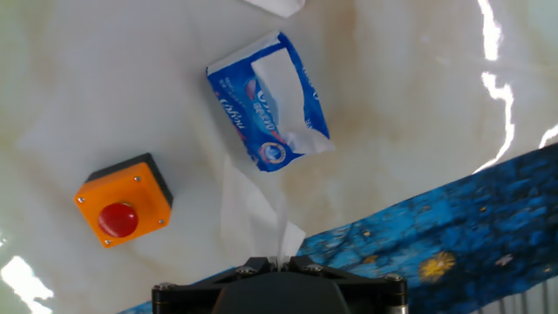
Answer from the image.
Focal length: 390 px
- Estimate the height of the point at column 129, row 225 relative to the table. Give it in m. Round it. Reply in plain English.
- Measured up from the table, the point at column 129, row 225 is at 0.08 m.
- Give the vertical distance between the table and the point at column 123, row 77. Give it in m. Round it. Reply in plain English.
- Measured up from the table, the point at column 123, row 77 is at 0.00 m.
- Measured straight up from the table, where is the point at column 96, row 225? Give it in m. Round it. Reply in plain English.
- Relative to the table, the height of the point at column 96, row 225 is 0.07 m.
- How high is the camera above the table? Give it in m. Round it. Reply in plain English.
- The lens's height over the table is 0.47 m.
